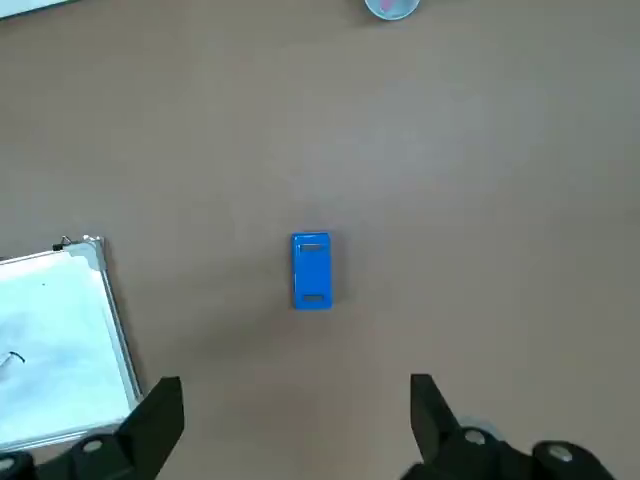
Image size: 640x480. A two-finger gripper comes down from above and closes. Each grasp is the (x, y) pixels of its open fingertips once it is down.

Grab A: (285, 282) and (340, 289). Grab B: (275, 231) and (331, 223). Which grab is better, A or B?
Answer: A

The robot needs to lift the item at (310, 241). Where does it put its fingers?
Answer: [[288, 269], [337, 268]]

